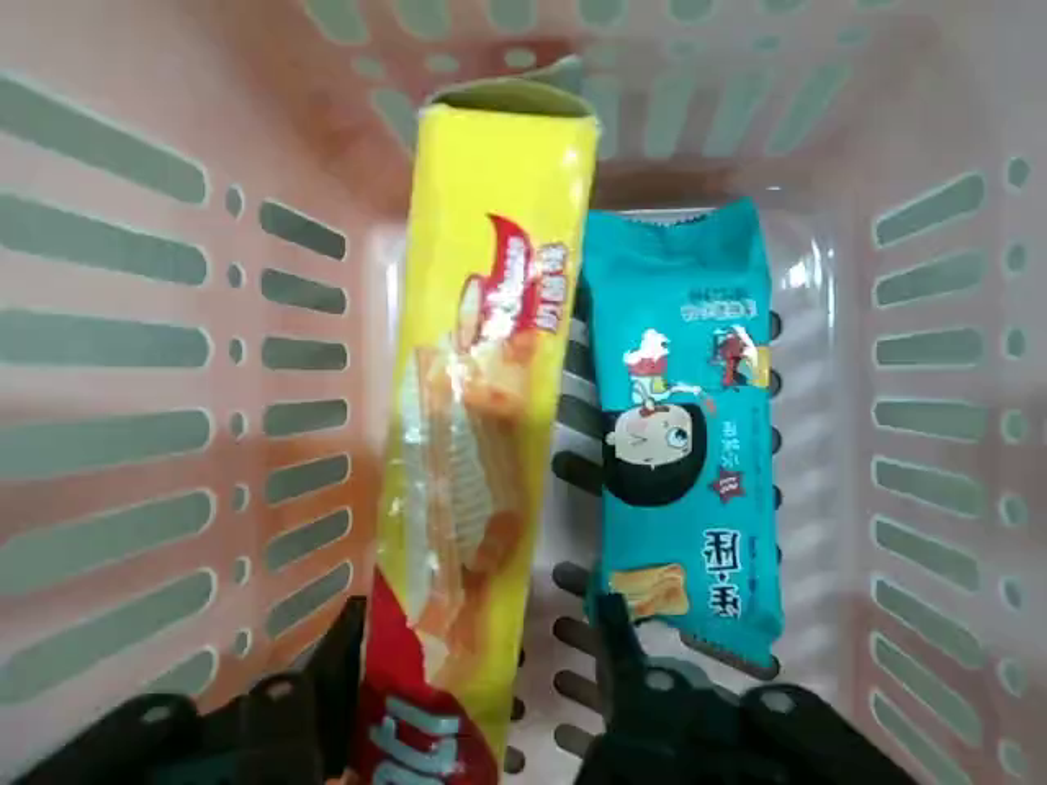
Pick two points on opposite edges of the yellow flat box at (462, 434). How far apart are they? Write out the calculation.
Physical size: about 2.9 cm
Edge pixels: (390, 426), (549, 445)
Size in pixels = sqrt((549 - 390)^2 + (445 - 426)^2) = 160 px
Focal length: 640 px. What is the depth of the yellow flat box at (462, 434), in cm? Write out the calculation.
Depth = focal length * physical size / size in pixels = 640 * 2.9 / 160 = 11.6 cm
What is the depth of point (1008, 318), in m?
0.126
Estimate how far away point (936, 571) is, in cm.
15.0
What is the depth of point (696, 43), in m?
0.127
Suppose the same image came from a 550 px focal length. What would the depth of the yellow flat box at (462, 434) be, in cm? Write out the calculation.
Depth = focal length * physical size / size in pixels = 550 * 2.9 / 160 = 10.0 cm
